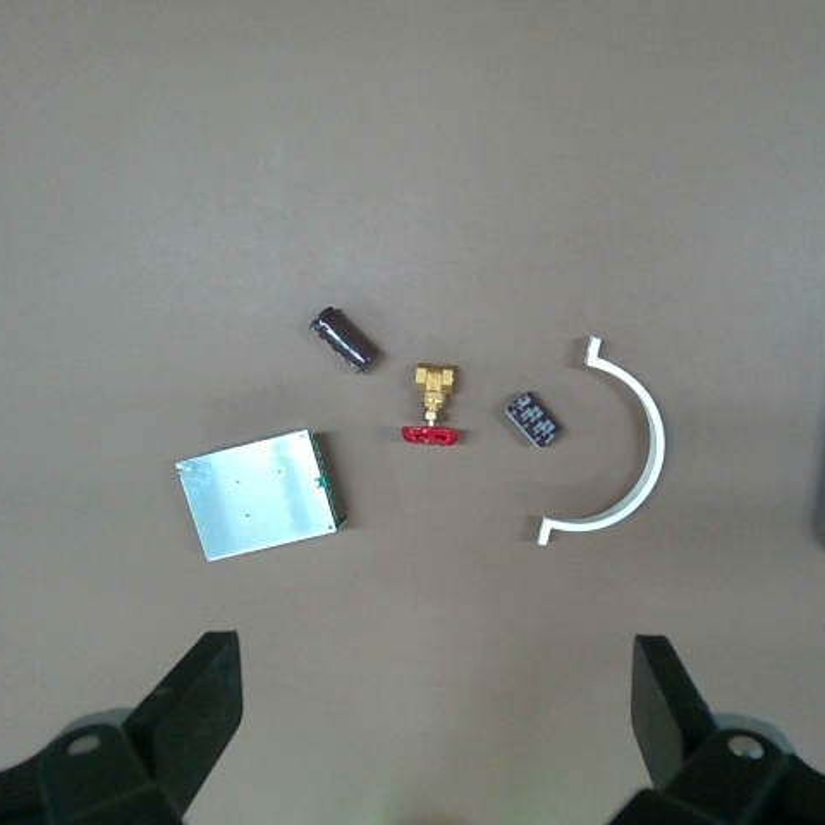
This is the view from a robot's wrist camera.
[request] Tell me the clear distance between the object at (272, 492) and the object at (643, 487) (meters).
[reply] 0.183
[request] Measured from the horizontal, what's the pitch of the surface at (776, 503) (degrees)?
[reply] 0
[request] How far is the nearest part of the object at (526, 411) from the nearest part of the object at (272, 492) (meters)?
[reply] 0.174
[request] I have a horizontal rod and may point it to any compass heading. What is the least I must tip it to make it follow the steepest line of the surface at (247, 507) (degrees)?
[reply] 1
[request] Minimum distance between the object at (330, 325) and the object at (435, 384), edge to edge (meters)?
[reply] 0.038
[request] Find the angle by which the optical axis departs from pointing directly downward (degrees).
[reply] 11
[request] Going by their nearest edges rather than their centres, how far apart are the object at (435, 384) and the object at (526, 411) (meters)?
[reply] 0.053
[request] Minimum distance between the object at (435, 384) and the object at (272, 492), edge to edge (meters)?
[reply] 0.100
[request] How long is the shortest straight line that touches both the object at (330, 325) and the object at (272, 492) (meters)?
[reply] 0.071
